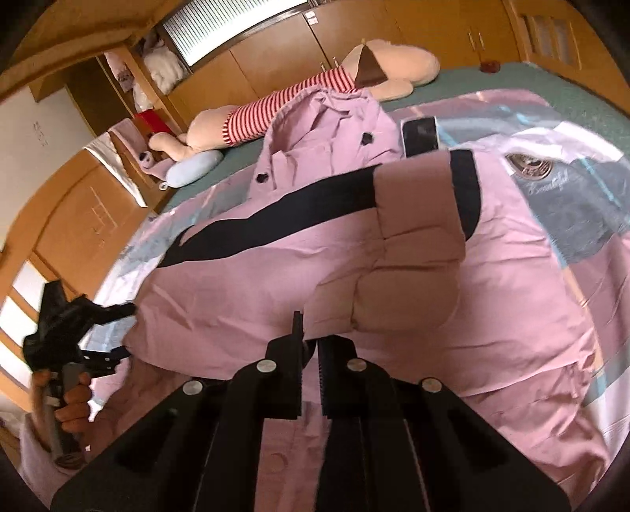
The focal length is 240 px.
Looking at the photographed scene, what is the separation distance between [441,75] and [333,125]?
26.50 inches

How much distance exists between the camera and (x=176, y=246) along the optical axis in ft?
0.95

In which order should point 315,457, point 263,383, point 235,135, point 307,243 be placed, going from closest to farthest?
point 263,383 < point 315,457 < point 307,243 < point 235,135

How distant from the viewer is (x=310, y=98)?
45.7 centimetres

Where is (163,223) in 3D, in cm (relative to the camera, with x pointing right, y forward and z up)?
(-49.3, 69.7, 11.3)

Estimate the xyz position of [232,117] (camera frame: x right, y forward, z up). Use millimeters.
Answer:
(-300, 779, 531)

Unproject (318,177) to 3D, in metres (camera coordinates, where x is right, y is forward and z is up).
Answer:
(0.010, 0.324, 0.111)

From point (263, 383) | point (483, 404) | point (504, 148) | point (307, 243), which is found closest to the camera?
point (263, 383)

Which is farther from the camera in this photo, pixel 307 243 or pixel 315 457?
pixel 307 243

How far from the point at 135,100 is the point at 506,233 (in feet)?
5.05

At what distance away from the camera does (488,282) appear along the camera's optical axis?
13.5 cm

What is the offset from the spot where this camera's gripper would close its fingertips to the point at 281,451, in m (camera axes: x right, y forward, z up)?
(-0.022, 0.000, -0.100)

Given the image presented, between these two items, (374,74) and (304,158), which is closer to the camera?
(304,158)

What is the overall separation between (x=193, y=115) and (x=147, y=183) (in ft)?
1.57

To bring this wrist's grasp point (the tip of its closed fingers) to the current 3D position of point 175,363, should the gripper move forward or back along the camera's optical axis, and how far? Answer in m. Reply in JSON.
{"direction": "forward", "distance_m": 0.061}

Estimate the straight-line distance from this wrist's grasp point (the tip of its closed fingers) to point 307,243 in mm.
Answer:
71

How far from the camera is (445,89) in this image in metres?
0.52

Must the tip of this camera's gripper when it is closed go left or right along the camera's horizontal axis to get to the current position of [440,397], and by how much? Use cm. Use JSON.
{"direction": "right", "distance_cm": 3.8}

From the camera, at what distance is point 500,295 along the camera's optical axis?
125 mm

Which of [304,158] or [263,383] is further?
[304,158]

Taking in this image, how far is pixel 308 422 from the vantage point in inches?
5.53

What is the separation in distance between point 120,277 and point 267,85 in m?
1.00

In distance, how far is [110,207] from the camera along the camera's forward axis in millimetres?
651

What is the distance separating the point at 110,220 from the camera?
648mm

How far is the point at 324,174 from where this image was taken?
32.0cm

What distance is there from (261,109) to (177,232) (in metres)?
0.53

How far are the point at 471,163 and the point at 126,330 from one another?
62.3 centimetres
